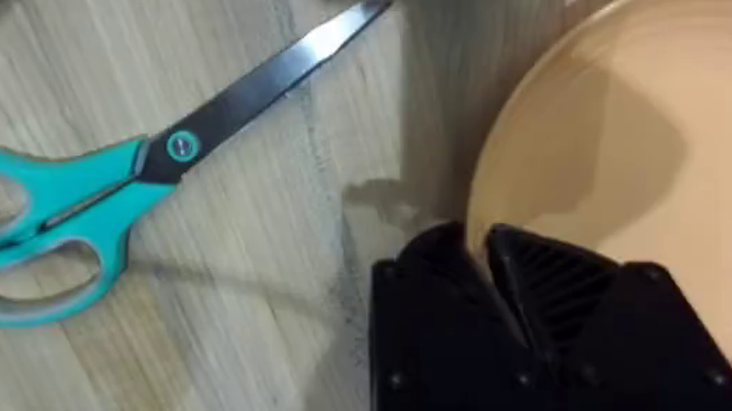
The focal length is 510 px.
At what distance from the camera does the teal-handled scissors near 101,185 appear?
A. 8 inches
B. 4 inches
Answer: A
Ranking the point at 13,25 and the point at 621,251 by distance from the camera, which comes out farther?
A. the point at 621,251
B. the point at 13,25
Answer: A
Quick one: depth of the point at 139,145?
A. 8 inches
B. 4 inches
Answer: A
